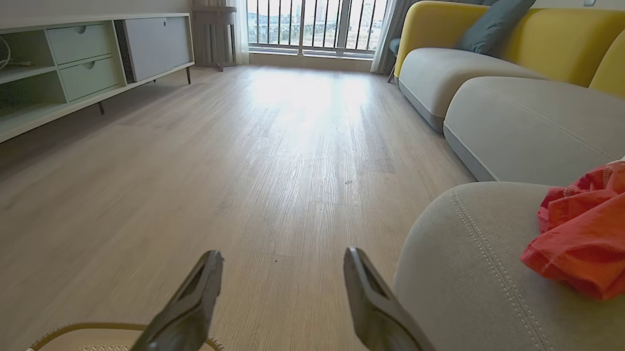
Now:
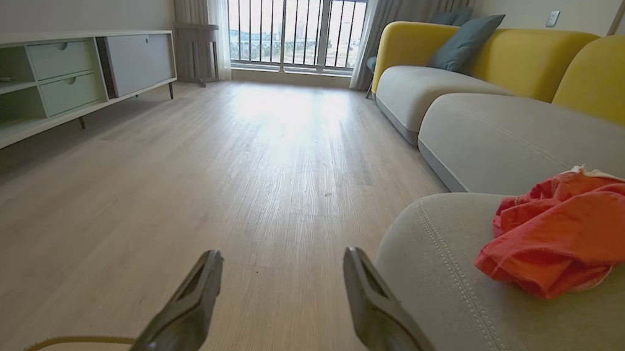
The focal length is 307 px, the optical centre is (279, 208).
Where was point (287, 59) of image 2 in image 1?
[306, 42]
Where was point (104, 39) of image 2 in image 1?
[122, 22]
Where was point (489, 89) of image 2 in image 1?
[521, 72]
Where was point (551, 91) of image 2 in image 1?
[588, 75]
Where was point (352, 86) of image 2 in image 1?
[373, 70]
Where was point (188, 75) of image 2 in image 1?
[206, 59]
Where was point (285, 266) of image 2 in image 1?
[304, 254]
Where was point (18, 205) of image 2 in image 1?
[41, 190]
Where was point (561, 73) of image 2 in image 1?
[600, 56]
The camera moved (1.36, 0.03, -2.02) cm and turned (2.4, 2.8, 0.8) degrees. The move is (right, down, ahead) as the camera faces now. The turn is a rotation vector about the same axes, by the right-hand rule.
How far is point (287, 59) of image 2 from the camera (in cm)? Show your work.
In image 1: (306, 42)
Lens distortion: small
With the camera's turn undone = (306, 42) rotated by (-2.4, -2.8, -0.8) degrees = (288, 58)
Shift in x = 288 - 287 = 1 px, too small to triangulate
Estimated depth ~ 362.1 cm
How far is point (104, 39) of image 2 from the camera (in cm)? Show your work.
In image 1: (122, 22)
Lens distortion: small
With the camera's turn undone = (122, 22) rotated by (-2.4, -2.8, -0.8) degrees = (104, 37)
Shift in y = 37 - 39 = -2 px, too small to triangulate
Estimated depth ~ 161.5 cm
